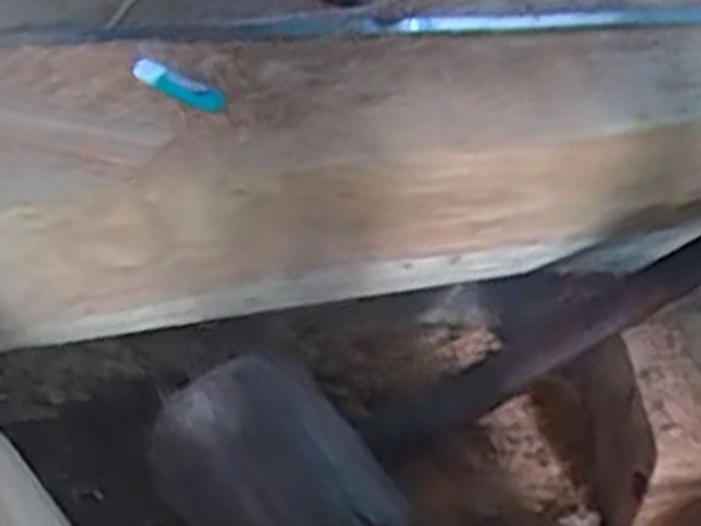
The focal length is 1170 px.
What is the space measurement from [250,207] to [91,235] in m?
0.147

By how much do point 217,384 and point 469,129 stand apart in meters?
0.351

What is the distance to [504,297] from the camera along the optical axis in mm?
1313

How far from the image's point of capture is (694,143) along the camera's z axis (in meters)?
1.162

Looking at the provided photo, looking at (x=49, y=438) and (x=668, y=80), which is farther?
(x=668, y=80)

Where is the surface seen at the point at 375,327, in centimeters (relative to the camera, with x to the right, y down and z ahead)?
(2.7, 7.0, 129.1)

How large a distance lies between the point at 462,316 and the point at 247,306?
288 millimetres

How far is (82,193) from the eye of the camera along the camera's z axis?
3.338 feet

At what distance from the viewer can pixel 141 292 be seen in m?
1.081

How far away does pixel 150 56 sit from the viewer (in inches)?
45.07

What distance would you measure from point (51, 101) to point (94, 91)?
0.044 metres

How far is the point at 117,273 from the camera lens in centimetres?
106.2

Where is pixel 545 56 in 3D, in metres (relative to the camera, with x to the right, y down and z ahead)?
(0.201, -0.214, 1.215)

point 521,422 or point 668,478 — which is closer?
point 668,478

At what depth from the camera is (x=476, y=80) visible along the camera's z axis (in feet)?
3.839

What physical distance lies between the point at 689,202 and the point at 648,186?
0.054 meters

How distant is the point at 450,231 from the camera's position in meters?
1.145

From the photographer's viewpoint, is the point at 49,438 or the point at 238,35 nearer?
the point at 49,438

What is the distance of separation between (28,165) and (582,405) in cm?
57.0

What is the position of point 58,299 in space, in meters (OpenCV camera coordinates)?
(-0.270, 0.034, 1.065)

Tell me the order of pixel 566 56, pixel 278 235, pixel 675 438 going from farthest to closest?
pixel 566 56 → pixel 278 235 → pixel 675 438

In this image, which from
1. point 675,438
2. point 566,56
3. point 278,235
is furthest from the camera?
point 566,56

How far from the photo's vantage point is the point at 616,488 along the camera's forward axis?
3.570ft
